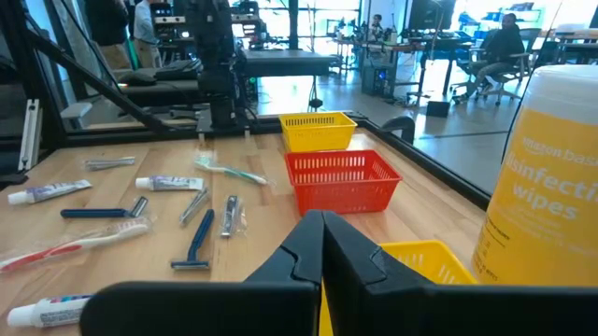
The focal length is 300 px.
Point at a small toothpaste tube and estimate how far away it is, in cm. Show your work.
Position in the image: (156, 183)
Edge pixels: (135, 183), (202, 183)
Size in pixels = 202 − 135 = 67 px
Actual size ≈ 10.2 cm
Depth = focal length × actual size / size in pixels = 300 × 10.2 / 67 = 45.7 cm
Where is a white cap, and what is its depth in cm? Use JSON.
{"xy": [20, 315], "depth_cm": 25.5}
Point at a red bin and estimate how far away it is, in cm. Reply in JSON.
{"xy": [362, 186], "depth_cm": 41.0}
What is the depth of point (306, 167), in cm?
50.4
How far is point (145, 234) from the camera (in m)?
0.383
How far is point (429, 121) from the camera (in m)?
3.841
